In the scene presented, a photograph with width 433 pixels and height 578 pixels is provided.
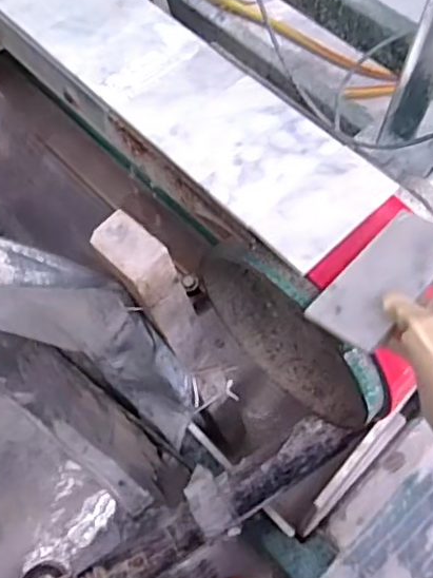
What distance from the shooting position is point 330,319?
568mm

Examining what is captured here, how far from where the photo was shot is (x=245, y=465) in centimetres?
94.1

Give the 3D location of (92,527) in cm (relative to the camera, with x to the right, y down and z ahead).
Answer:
(-23.9, 45.7, 125.3)

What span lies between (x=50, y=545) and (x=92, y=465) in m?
0.159

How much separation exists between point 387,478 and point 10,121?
0.764 metres

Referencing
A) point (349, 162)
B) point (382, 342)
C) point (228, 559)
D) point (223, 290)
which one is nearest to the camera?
point (382, 342)

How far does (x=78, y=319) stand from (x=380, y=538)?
0.774 m

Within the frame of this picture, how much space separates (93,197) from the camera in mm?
1004

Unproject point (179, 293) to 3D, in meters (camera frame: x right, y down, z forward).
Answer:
(-0.042, 0.005, 0.714)

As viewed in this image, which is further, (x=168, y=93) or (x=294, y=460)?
(x=294, y=460)

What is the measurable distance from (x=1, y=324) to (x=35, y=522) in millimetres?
446

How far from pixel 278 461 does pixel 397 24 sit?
817 millimetres

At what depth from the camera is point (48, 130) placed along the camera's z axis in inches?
41.40

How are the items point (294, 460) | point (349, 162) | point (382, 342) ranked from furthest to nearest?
1. point (294, 460)
2. point (349, 162)
3. point (382, 342)

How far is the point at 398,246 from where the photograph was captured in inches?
23.17

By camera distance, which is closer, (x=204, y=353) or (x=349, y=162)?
(x=349, y=162)

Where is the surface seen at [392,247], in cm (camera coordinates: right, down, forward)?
(16.8, -4.0, 59.2)

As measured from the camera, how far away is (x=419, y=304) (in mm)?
536

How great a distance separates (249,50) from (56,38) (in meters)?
0.908

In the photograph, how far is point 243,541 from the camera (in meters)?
1.222

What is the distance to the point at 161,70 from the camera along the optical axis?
2.366ft

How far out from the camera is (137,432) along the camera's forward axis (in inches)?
44.13

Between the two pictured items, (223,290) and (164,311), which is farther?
(223,290)
